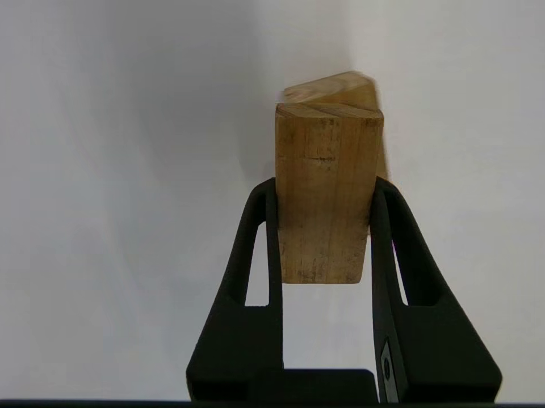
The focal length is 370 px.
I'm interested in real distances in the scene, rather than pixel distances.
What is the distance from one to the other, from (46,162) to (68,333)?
116 millimetres

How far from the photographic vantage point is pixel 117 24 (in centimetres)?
17.1

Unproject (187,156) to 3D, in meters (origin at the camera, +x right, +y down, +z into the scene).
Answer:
(-0.046, -0.026, 0.201)

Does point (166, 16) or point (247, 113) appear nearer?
point (166, 16)

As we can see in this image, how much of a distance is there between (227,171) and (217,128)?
25 mm

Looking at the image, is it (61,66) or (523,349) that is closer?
(61,66)

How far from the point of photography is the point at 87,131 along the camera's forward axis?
18.9cm

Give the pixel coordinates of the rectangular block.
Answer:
(325, 198)

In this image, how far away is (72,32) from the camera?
0.557 ft

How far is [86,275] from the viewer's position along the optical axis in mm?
224

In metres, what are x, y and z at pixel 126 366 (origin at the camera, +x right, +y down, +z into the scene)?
(-0.102, 0.114, 0.259)

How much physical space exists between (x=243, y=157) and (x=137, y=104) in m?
0.060

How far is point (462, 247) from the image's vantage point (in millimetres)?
254

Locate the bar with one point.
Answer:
(332, 88)

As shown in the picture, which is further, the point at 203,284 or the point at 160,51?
the point at 203,284

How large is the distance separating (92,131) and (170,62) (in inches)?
2.09

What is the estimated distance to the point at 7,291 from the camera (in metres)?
0.221

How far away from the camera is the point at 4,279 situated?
21.7 centimetres

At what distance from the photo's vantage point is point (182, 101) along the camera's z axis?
189mm
